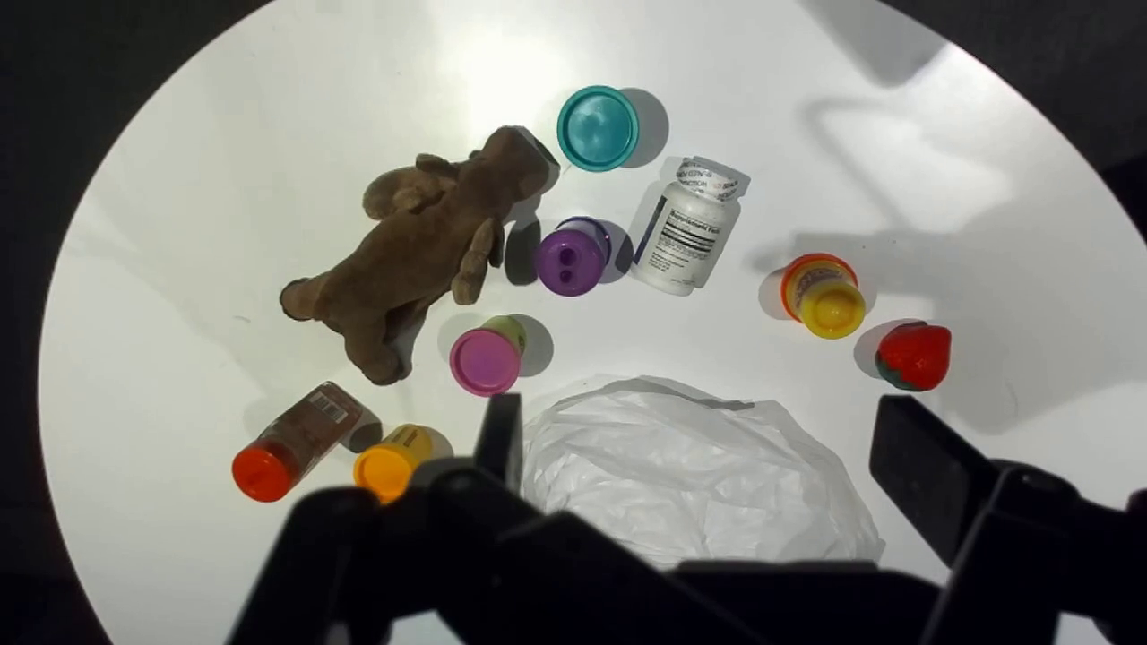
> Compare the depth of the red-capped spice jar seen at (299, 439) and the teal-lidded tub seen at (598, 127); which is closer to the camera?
the teal-lidded tub
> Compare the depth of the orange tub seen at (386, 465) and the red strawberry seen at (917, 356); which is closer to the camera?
the red strawberry
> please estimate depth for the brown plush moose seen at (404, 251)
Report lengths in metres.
0.441 metres
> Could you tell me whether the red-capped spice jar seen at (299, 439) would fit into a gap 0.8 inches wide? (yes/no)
no
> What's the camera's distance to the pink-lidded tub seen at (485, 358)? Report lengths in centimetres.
46.2 centimetres
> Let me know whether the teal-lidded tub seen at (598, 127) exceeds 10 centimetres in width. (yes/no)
no
